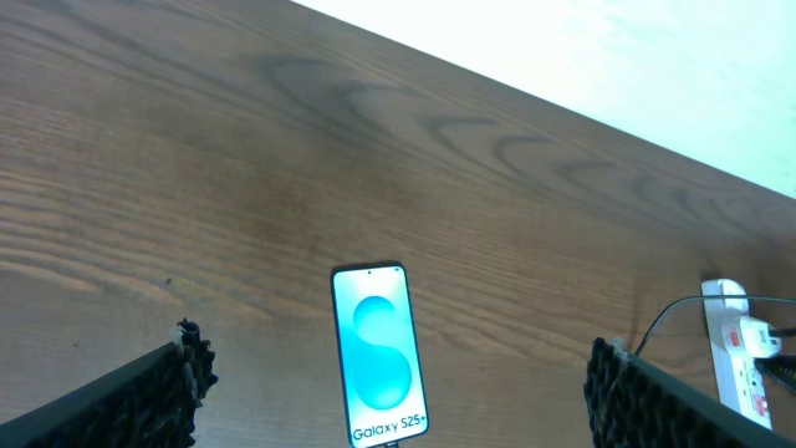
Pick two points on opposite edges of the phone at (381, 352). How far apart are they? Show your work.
Real span ≈ 7.4 cm
Opposite edges: (340, 358), (417, 348)
Apparent span = √((417 - 340)² + (358 - 348)²) = 78 px
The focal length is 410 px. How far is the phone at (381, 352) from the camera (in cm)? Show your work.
Depth = focal length · real span / apparent span = 410 · 7.4 / 78 = 38.9 cm
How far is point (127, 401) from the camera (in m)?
0.068
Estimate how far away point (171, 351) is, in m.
0.083
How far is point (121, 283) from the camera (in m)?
0.321
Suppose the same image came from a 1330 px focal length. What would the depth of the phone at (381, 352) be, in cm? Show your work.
Depth = focal length · real span / apparent span = 1330 · 7.4 / 78 = 126.2 cm
